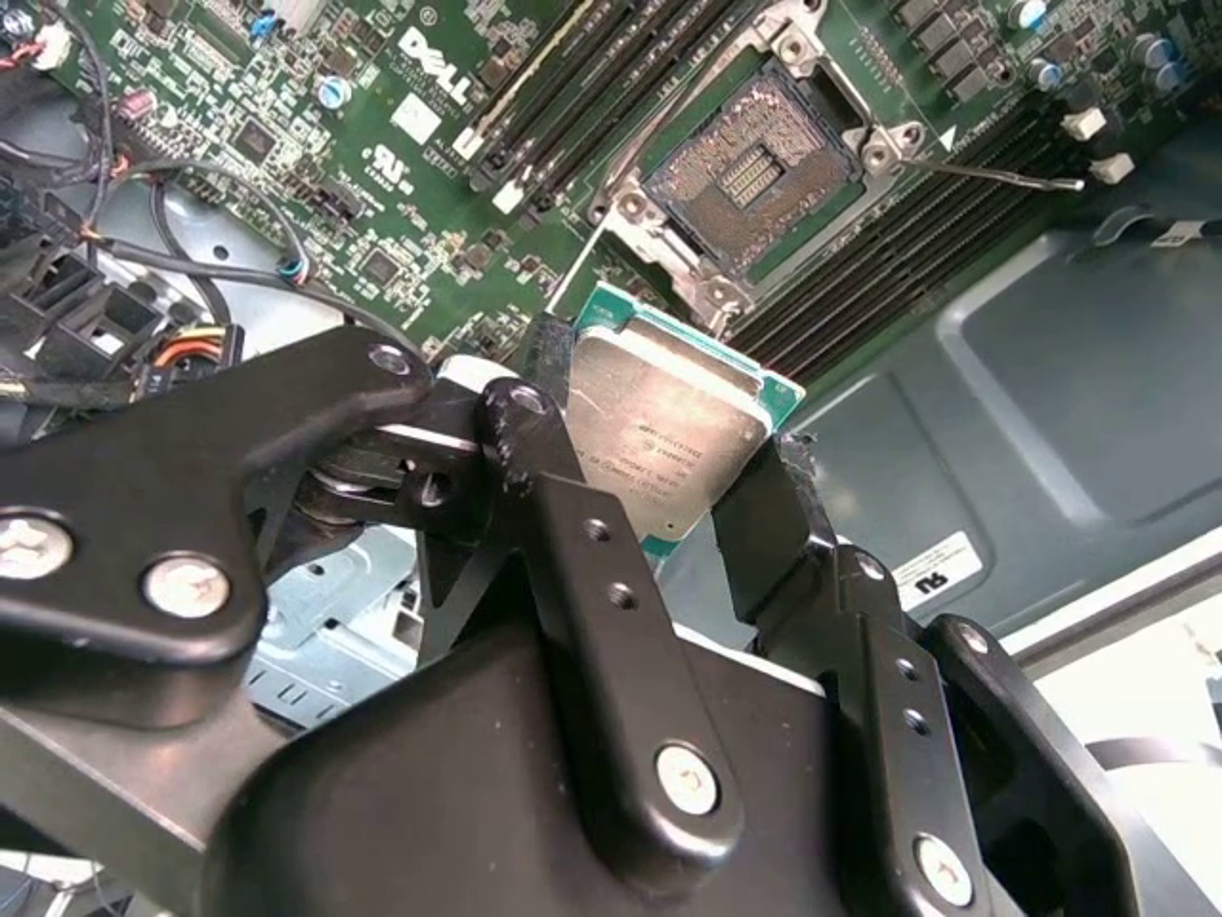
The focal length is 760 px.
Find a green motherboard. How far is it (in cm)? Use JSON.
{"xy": [707, 211], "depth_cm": 26.9}
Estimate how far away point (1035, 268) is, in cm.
27.5
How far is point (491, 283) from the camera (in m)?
0.290
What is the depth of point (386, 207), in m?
0.274
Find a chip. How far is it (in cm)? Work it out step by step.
Position in the image: (766, 161)
Edge pixels: (686, 231), (820, 114)
Apparent span = sqrt((820 - 686)^2 + (231 - 114)^2) = 178 px
Physical span: about 5.8 cm
Depth = focal length * physical span / apparent span = 760 * 5.8 / 178 = 24.8 cm
